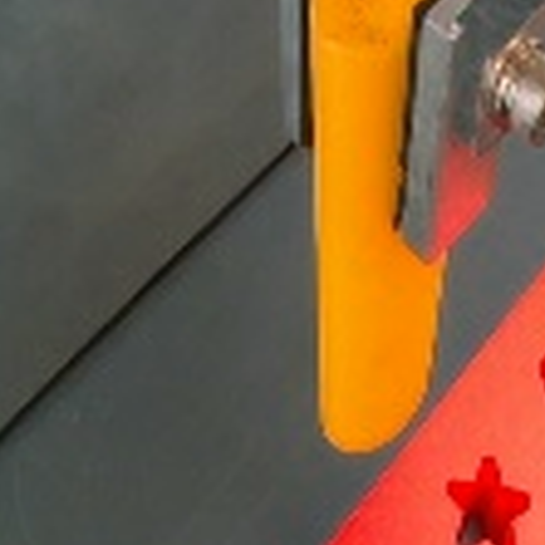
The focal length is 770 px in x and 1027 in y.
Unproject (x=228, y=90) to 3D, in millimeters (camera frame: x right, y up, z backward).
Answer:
(-26, 84, -482)

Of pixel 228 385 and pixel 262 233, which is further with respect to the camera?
pixel 262 233

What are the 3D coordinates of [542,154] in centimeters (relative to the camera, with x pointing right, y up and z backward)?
(17.8, 5.8, -49.5)

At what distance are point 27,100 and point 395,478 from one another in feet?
0.80

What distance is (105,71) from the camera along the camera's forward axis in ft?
1.45

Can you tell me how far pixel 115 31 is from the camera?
444 millimetres

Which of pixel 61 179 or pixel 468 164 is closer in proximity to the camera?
pixel 468 164

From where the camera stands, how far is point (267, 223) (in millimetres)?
484

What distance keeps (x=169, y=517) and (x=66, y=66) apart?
191 millimetres

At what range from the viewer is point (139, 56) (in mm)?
452

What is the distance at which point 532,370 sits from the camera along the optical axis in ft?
1.20

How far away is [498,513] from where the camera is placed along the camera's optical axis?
353 mm

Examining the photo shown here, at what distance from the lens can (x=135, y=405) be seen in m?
0.43

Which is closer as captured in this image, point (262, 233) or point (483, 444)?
point (483, 444)

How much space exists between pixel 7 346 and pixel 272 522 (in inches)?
6.29

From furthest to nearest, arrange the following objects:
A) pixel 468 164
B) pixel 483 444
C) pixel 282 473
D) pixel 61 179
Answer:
pixel 61 179 > pixel 282 473 > pixel 483 444 > pixel 468 164

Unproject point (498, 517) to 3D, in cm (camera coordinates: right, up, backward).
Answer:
(10.7, -8.7, -35.5)

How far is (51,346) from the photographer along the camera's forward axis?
0.44 m

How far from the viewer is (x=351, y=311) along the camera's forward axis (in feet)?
0.54

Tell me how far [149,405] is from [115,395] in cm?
2.1

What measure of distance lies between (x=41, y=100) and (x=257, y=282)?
0.465ft

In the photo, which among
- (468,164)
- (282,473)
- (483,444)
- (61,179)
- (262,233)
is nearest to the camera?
(468,164)
